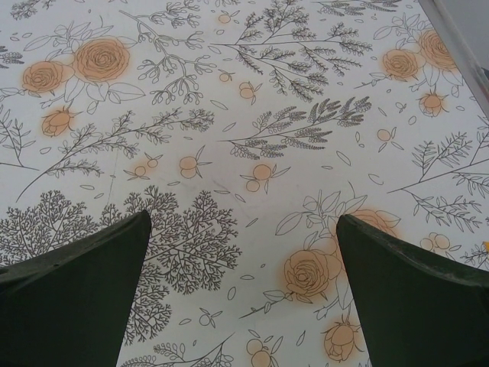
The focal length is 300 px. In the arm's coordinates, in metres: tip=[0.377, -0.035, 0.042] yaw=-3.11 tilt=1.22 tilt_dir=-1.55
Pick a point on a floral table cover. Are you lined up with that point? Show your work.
Floral table cover: at (247, 121)
Spot straight below the gripper: (241, 232)
Offset right in the image: about 0.003 m
Offset up in the image: about 0.075 m
Image right, in the arm's axes = (cos(yaw), sin(yaw)) = (cos(-3.11), sin(-3.11)) = (-1.000, -0.032)
Image up, in the arm's axes = (-sin(yaw), cos(yaw)) = (0.032, -1.000)
Move = offset right * image right + offset up * image up = 0.003 * (-1.000, -0.032) + 0.075 * (0.032, -1.000) = (-0.001, -0.075) m
Goal = tip + move = (0.377, -0.035) + (-0.001, -0.075) = (0.376, -0.110) m
Distance to move = sqrt((-0.001)^2 + (-0.075)^2) = 0.075 m
Lined up (within 0.02 m)? 0.075 >= 0.02, so no
